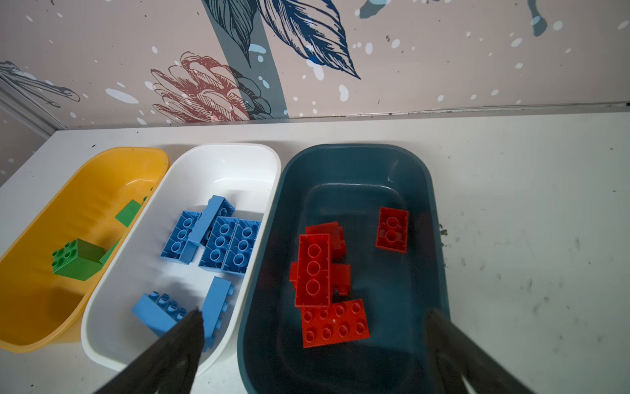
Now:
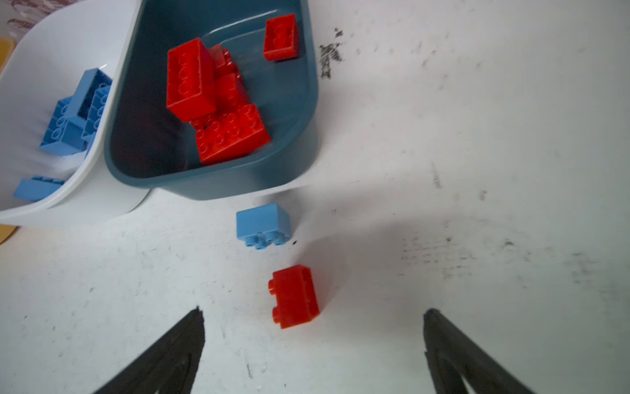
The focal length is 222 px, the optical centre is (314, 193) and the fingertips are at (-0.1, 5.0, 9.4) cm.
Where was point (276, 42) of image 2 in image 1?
[388, 236]
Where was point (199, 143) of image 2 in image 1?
[305, 327]
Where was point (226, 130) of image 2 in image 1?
[332, 322]
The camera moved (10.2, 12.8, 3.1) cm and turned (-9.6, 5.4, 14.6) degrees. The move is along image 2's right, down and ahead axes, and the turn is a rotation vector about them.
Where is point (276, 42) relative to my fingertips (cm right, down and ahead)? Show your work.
In image 1: (388, 236)
Lens distortion: small, but non-square pixels can throw off triangulation
Depth by eye: about 22.9 cm
Right of the camera: about -3.9 cm
Down from the camera: about -14.6 cm
From the fingertips = (right, down, depth) - fingertips = (-3.9, -14.6, 22.9) - (-0.1, 5.0, 9.4) = (-3.8, -19.6, 13.5) cm
Between the fingers? no
